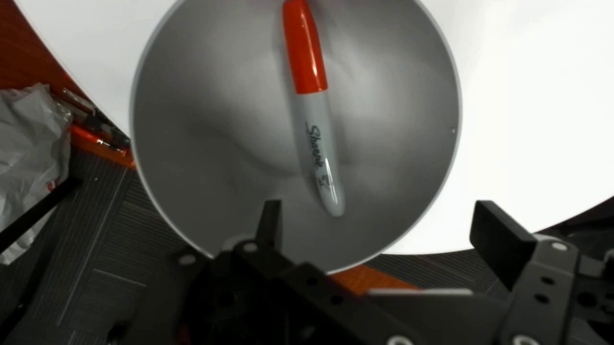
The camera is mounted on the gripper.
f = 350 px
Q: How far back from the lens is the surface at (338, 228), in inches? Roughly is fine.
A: Approximately 10in.
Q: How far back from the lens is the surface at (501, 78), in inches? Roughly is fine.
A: Approximately 10in.
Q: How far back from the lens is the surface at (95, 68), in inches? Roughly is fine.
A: Approximately 9in.
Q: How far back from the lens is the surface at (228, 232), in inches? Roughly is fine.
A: Approximately 9in.
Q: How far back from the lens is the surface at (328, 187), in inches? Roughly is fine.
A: Approximately 10in.
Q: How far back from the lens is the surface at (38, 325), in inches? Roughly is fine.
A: Approximately 48in.
